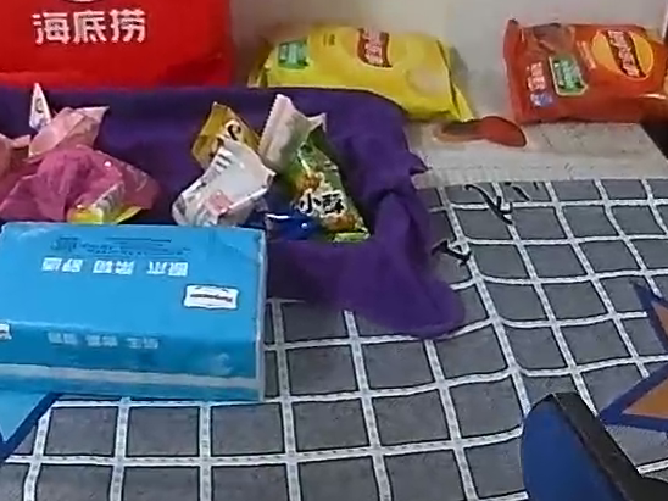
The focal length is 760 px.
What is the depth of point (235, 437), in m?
0.370
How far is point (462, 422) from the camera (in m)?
0.368
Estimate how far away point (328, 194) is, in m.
0.475
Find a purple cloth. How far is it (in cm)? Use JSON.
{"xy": [382, 278], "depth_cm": 43.2}
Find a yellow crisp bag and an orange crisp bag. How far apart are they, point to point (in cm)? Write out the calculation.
Yellow crisp bag: at (408, 68), depth ≈ 63.6 cm
Orange crisp bag: at (564, 68), depth ≈ 63.0 cm
Gap across the image ≈ 14.9 cm
Depth gap = 63.6 - 63.0 = 0.6 cm
Total distance = √(gap across the image² + depth gap²) = √(14.9² + 0.6²) = 14.9 cm
